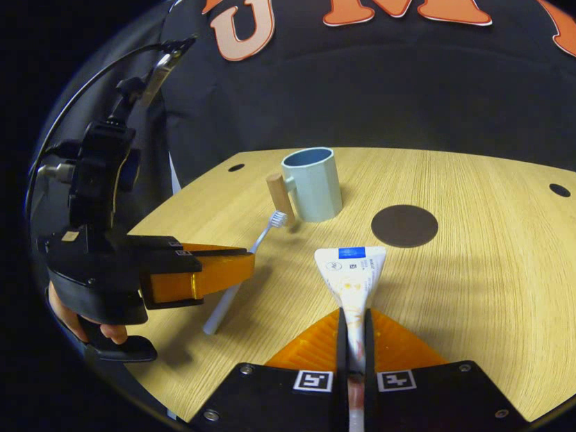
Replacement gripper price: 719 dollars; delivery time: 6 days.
Could you figure out which of the spot at pixel x=249, y=80 and the white toothpaste tube at x=350, y=274 is farther away? Use a full sentence.
Between the spot at pixel x=249, y=80 and the white toothpaste tube at x=350, y=274, the one lying at greater depth is the spot at pixel x=249, y=80.

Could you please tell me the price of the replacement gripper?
719 dollars

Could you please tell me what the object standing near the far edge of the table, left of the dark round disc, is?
It is a pale blue-green mug with a wooden-looking handle.

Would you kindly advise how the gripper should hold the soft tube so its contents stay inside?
Hold it gently but securely, without squeezing hard enough to push anything out.

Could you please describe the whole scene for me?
A light wooden table stands in front of a dark cloth backdrop with orange letters along the top. A mug and a dark round disc are on the table, while one gripper with orange fingers holds a white tube in the foreground. On the left, another hand-held gripper with orange fingers is at a toothbrush.

Find the depth of the spot at pixel x=438, y=210. Use a full sentence.
From where the picture was taken, the spot at pixel x=438, y=210 is about 27.6 cm away.

Distance of the cup at x=313, y=184 from the lens? Use a full sentence.
Looking through the camera, the cup at x=313, y=184 is about 31.9 cm away.

